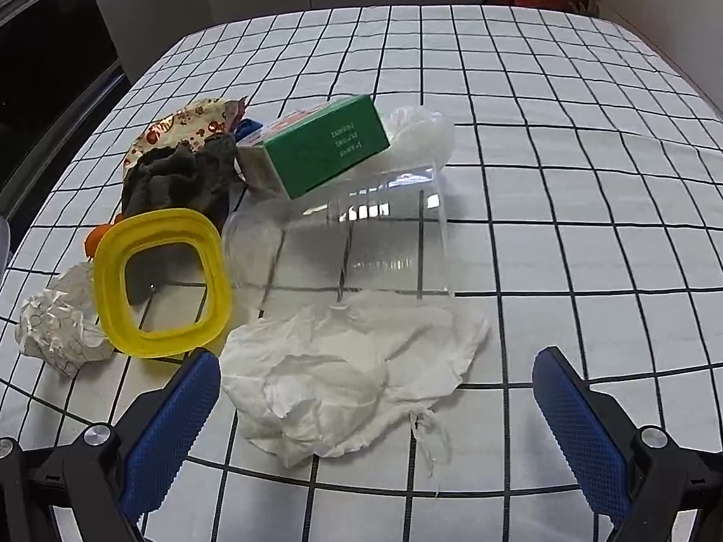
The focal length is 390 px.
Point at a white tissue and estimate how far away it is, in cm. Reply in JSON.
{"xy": [319, 380], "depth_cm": 13.9}
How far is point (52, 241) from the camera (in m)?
0.246
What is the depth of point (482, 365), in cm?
16.2
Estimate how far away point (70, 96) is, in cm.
56.4
